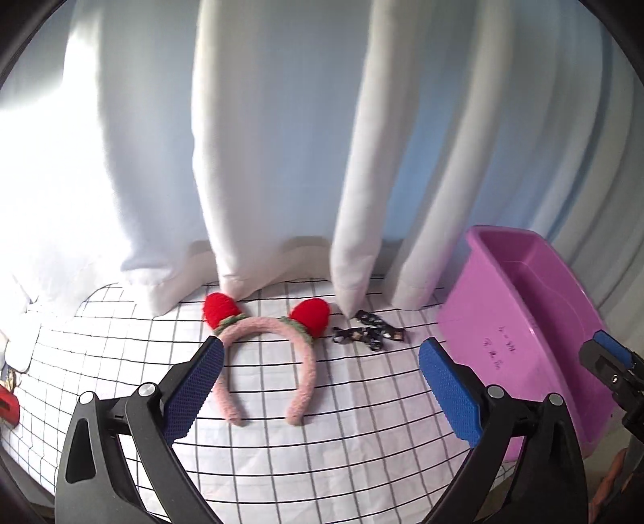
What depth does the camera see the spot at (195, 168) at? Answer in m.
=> 0.207 m
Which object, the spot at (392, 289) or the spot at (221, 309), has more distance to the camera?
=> The spot at (392, 289)
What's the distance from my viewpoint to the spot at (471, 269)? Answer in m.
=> 0.292 m
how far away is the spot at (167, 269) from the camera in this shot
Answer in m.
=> 0.305 m
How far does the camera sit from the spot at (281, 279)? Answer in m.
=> 0.413 m
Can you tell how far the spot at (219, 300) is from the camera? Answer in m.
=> 0.335 m
